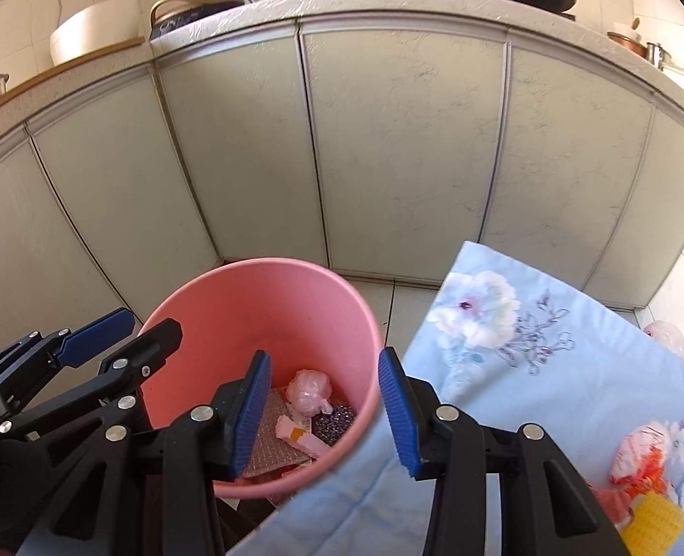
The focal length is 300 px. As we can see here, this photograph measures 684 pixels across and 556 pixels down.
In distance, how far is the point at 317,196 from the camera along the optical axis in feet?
2.35

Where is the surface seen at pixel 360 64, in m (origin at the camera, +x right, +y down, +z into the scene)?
(0.041, -0.405, 0.470)

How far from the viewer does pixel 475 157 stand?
0.55m

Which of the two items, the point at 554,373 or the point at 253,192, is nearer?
the point at 554,373

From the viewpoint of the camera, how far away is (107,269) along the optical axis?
51.2 cm

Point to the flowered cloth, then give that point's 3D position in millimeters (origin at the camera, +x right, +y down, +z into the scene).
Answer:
[543, 347], at (175, 59, 213)

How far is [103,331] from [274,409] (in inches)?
11.42

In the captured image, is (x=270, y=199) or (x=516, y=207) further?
(x=270, y=199)

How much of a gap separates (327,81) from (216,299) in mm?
471

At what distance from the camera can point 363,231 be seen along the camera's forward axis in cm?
76.3

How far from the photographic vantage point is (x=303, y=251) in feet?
2.83

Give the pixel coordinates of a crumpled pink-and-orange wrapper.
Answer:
(641, 455)

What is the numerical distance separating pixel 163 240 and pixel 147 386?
582 mm

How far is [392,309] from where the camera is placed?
83.6 centimetres

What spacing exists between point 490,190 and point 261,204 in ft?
1.88

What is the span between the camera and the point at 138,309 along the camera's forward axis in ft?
2.03

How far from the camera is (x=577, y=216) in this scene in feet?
1.85

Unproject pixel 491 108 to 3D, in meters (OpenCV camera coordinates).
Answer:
(0.296, -0.328, 0.468)

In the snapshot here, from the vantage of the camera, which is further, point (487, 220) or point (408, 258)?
point (408, 258)
